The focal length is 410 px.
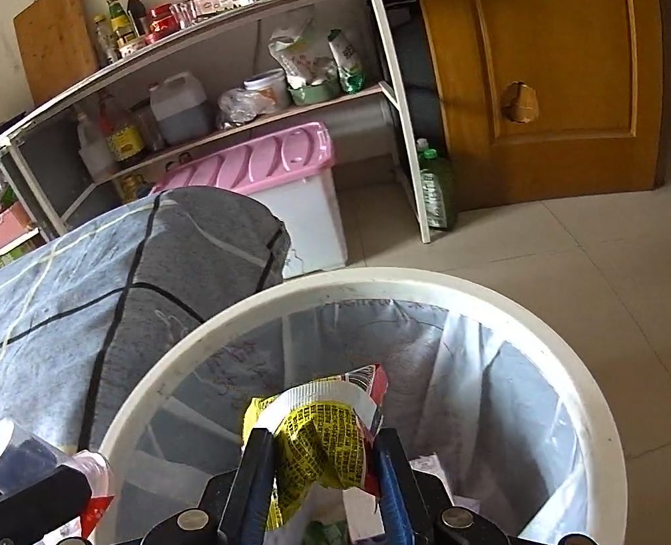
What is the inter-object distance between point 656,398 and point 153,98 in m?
1.501

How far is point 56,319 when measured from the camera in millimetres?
302

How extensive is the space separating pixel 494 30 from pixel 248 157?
759 millimetres

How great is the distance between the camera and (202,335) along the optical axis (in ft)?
0.748

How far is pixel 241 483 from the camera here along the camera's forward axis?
8.5 cm

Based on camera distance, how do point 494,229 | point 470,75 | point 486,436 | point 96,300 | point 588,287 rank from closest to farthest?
point 486,436
point 96,300
point 588,287
point 470,75
point 494,229

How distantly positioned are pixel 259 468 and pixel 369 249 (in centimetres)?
109.1

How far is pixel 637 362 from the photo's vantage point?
0.669m

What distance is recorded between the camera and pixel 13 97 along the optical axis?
1090 millimetres

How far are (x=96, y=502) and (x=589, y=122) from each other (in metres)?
1.354

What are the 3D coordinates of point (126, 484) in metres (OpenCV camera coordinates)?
(-0.108, 0.105, 0.169)

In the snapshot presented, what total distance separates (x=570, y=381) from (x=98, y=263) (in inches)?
15.87

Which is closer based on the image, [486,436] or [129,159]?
[486,436]

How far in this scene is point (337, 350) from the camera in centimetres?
25.1

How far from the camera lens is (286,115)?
115.4 centimetres

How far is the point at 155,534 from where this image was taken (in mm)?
62

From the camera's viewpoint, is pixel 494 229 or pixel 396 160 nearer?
pixel 494 229

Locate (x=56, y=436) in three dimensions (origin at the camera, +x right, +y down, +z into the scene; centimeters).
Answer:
(-16.7, 9.1, 18.8)

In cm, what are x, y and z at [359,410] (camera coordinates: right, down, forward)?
(0.7, 4.1, 11.6)

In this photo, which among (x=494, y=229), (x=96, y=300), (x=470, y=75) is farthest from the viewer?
(x=494, y=229)

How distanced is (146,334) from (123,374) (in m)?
0.042

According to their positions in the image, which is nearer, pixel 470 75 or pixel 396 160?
pixel 470 75

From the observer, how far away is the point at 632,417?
583 mm
